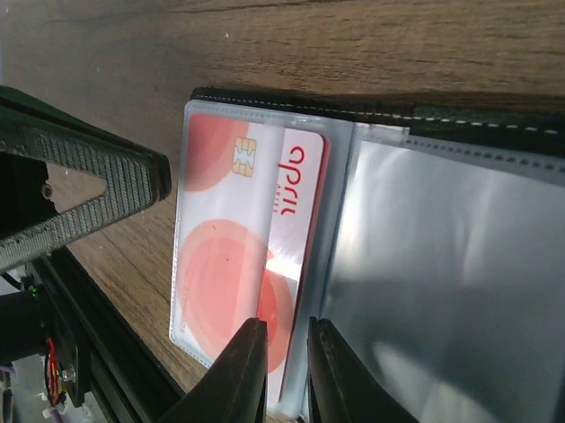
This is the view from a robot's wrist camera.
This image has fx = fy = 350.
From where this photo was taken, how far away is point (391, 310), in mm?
Roughly 86mm.
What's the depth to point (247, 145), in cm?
Roughly 10.5cm.
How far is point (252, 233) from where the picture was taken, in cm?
Roughly 10.7cm.
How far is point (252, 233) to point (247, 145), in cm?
Roughly 2.6cm.
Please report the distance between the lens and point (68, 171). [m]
Roughly 0.287m.
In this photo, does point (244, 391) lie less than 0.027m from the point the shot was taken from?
Nope.
